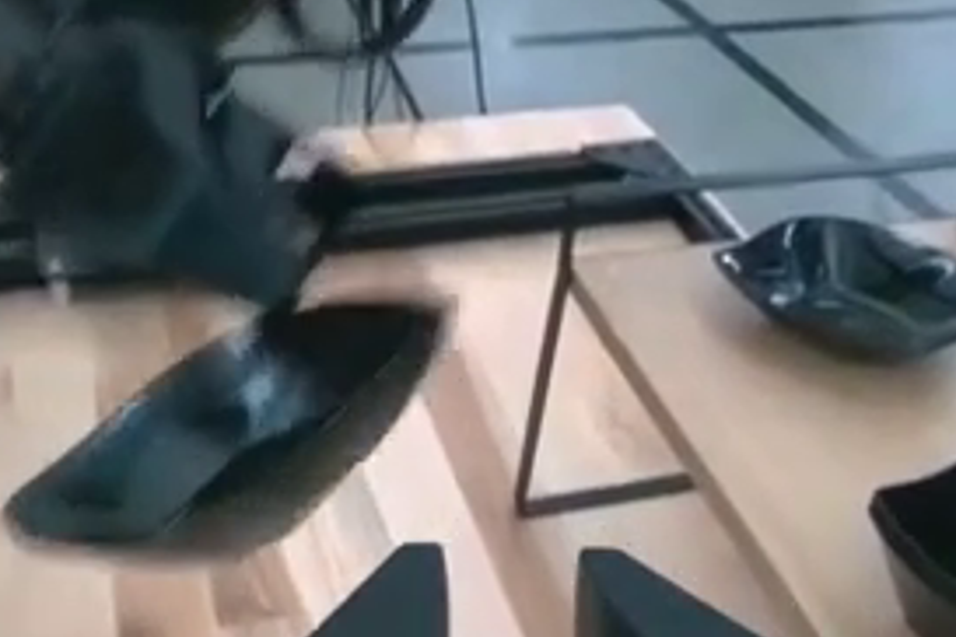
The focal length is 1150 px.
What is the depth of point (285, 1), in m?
0.341
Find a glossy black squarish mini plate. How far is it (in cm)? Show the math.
Pixel: (211, 463)
Edges: (101, 552), (411, 301)
Apparent size = √((411 - 101)² + (552 - 301)²) = 399 px
Actual size ≈ 8.6 cm
Distance = focal length · actual size / apparent size = 1150 · 8.6 / 399 = 24.8 cm
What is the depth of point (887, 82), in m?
2.858
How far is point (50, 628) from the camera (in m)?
0.500
